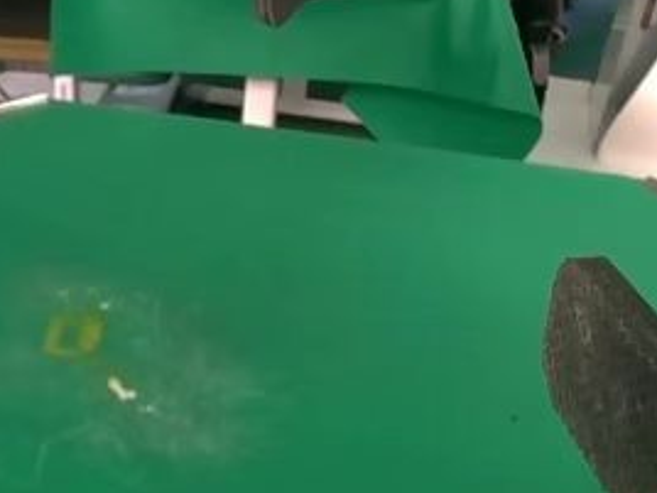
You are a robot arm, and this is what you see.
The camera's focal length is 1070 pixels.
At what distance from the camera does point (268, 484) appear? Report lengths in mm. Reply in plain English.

From where the picture was taken, point (268, 484) is about 555 mm away.

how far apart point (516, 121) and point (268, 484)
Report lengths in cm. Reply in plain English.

The distance of point (516, 121) from point (268, 484) is about 100.5 cm.

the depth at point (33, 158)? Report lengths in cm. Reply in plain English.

In this image, the depth of point (33, 158) is roughly 78.0 cm.

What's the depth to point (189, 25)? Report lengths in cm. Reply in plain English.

From the lens, point (189, 25) is about 143.4 cm away.

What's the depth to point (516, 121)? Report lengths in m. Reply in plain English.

The estimated depth of point (516, 121) from the camera is 1.479 m.

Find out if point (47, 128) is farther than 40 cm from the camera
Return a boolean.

True

